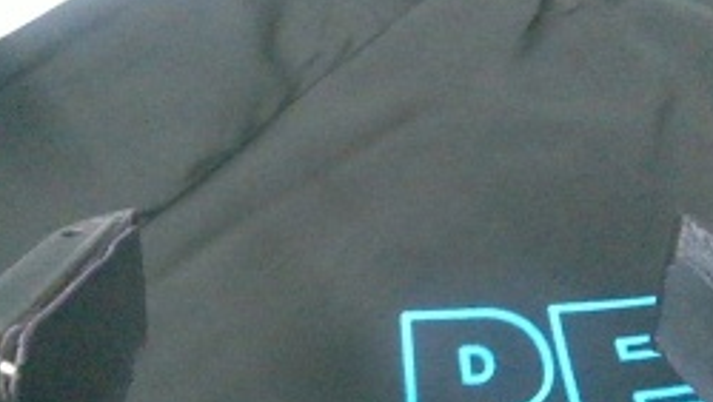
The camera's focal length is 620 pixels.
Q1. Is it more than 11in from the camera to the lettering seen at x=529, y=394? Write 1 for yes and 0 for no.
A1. 0

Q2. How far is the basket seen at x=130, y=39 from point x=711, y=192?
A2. I can't tell, because I don't see any basket.

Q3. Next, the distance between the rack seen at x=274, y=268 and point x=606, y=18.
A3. The camera can't see the rack from here.

